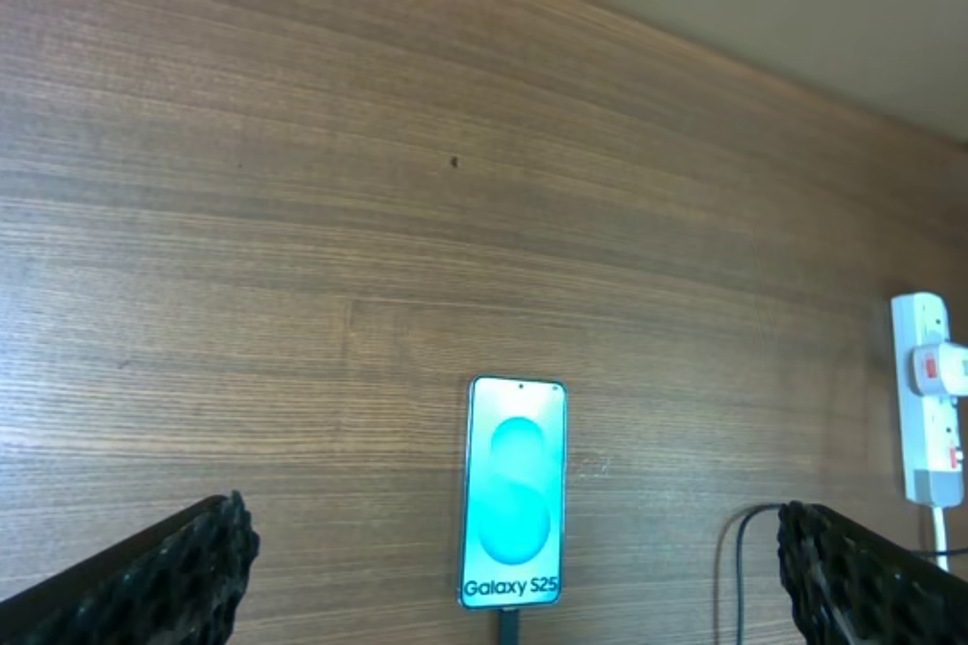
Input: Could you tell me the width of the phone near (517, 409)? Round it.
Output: roughly 7 centimetres
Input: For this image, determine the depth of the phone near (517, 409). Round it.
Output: The camera is 39 centimetres from the phone near (517, 409).
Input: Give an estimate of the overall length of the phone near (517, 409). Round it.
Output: Roughly 14 centimetres.
